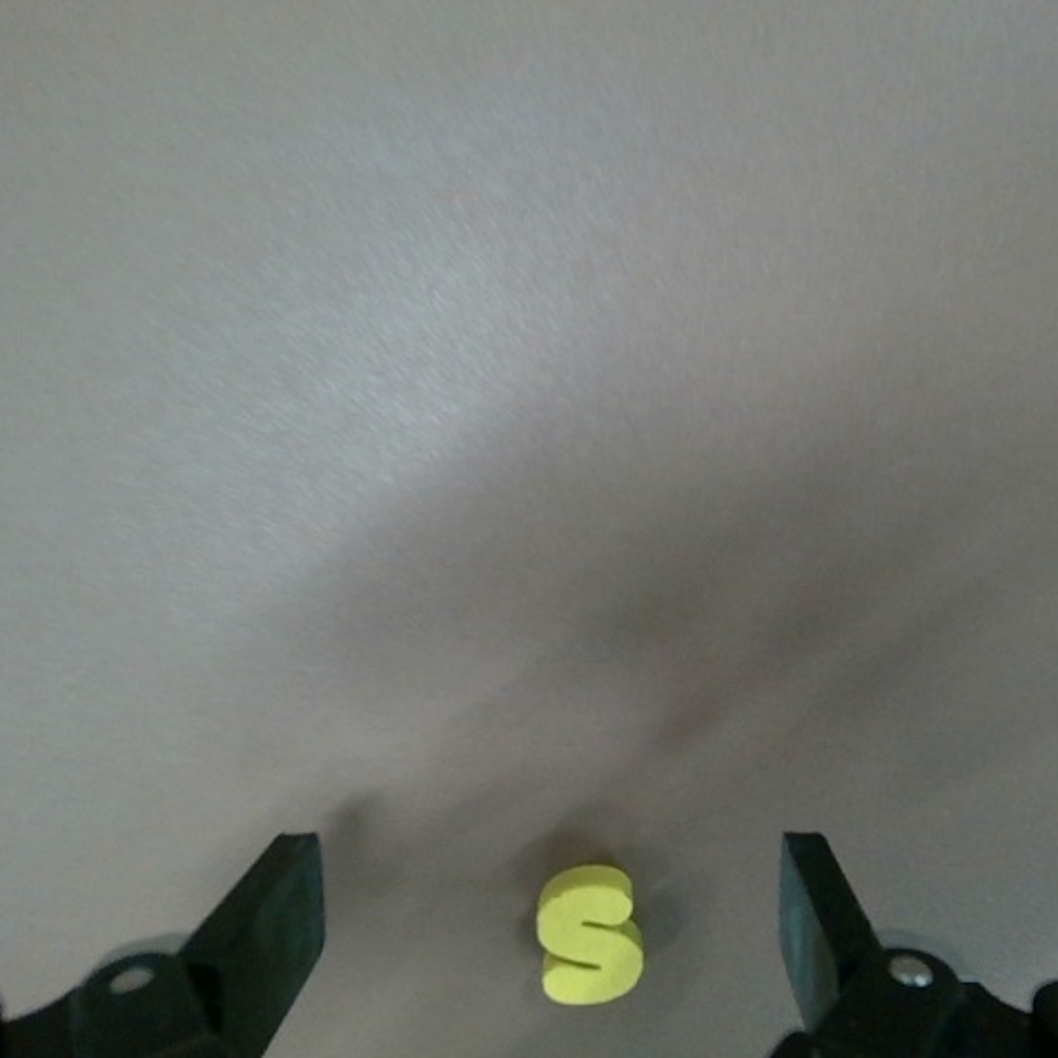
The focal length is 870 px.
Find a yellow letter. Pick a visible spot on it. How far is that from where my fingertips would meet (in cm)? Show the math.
Where the fingertips would meet: pixel (551, 859), depth ≈ 16.4 cm
Yellow letter: pixel (591, 941), depth ≈ 16.3 cm
Ahead = object depth − fingertip depth = 16.3 − 16.4 = -0.1 cm
Right of the fingertips ≈ 0.8 cm
Down from the fingertips ≈ 1.5 cm
Distance = √(ahead² + right² + down²) = √((-0.1)² + 0.8² + 1.5²) = 1.7 cm
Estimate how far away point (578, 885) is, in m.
0.164
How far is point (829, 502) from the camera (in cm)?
16.6
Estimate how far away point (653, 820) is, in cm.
17.0
